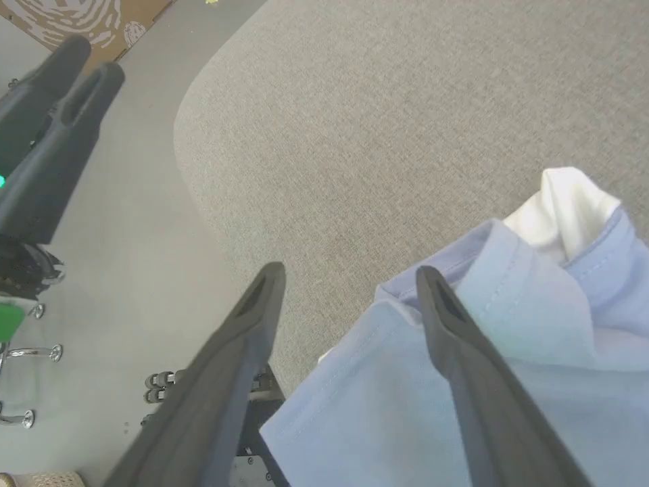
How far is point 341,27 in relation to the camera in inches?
11.41

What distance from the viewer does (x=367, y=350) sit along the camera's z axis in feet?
0.537

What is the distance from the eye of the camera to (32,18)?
59.96 inches

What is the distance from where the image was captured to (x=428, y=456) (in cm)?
15.6

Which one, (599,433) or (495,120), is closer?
(599,433)

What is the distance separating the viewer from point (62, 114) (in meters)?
0.138

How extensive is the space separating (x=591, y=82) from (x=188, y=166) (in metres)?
0.350

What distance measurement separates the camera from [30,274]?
0.152 meters

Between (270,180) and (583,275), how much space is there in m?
0.226

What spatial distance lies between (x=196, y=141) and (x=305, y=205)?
0.607ft

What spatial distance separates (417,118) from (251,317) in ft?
0.632

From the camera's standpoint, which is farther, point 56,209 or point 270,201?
point 270,201

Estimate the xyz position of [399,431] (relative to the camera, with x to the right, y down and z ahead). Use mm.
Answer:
(37, 93, 162)

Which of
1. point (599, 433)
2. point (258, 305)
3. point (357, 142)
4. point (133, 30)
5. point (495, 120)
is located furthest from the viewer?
point (133, 30)

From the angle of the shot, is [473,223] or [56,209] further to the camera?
[473,223]

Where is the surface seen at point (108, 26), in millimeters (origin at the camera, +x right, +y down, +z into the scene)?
(-1076, -1085, 1653)

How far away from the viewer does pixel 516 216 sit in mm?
168

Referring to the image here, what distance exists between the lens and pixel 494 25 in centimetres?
21.7

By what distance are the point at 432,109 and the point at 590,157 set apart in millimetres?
97

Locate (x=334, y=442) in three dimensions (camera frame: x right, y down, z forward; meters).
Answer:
(0.006, 0.101, 0.168)

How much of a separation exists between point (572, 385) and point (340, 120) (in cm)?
21.9

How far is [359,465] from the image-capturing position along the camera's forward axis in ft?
0.544

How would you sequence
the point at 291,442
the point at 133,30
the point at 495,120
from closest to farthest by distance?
the point at 291,442 < the point at 495,120 < the point at 133,30
